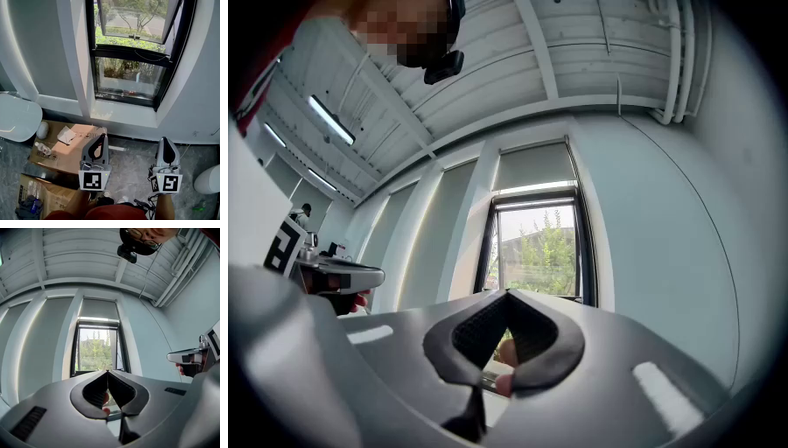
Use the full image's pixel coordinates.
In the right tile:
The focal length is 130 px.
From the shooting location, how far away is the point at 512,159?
1.322 meters

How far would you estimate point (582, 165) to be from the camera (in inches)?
32.28

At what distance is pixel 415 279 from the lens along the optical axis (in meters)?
1.052

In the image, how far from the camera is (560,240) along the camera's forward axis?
3.391ft

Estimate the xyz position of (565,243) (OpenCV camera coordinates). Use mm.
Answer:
(469, 157, 1014)

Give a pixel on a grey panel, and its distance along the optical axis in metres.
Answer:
(534, 169), 1.132 metres

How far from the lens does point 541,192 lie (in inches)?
39.75

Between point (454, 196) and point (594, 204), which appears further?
point (454, 196)

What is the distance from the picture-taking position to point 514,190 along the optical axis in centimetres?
112.7

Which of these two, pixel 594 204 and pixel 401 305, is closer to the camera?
pixel 594 204

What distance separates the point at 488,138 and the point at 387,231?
2.134 m

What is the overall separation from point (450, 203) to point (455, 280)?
34.88 inches

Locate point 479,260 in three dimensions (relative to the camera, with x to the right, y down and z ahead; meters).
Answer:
(-0.199, 0.261, 0.930)

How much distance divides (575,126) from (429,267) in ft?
5.929

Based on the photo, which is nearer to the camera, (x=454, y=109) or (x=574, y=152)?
(x=574, y=152)

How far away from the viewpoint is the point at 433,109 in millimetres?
1233

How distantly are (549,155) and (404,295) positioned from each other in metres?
1.968

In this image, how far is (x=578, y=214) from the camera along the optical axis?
84.7 centimetres
